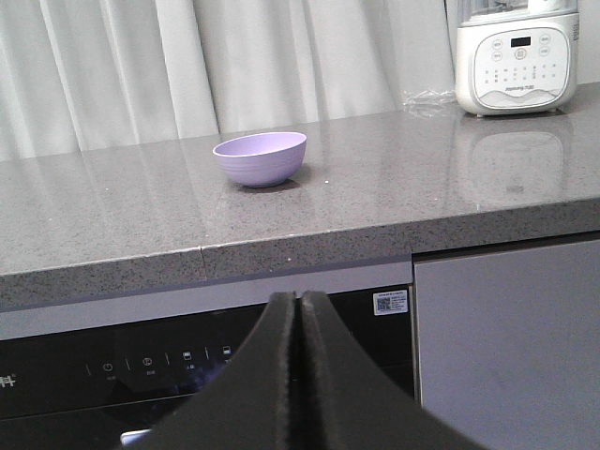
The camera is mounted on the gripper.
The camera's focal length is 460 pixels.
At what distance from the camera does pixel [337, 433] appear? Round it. roughly 6 centimetres
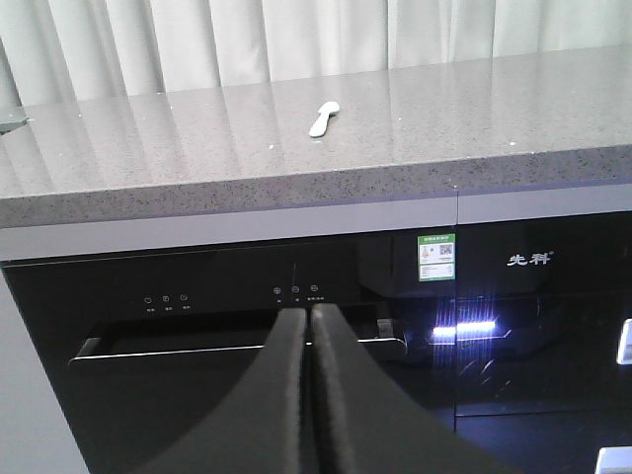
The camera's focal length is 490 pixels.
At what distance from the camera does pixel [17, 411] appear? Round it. roughly 76 centimetres
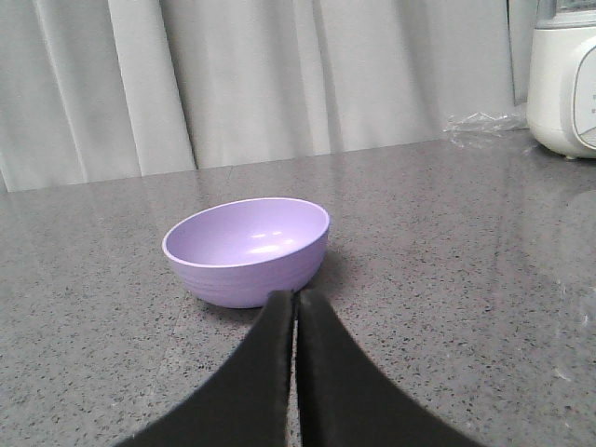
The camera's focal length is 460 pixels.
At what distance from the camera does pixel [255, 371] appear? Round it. roughly 8 centimetres
